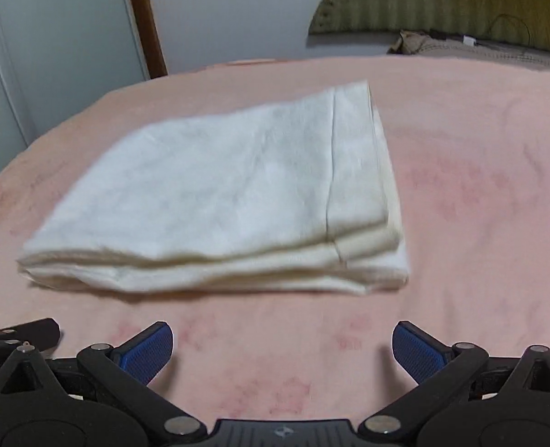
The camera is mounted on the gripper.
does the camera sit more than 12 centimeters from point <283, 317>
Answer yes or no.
Yes
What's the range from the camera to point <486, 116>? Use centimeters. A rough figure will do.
Around 37 centimeters
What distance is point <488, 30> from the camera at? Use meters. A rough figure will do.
Around 1.09 meters
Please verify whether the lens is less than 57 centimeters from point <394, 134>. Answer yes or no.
Yes
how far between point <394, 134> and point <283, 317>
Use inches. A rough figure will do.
Around 10 inches
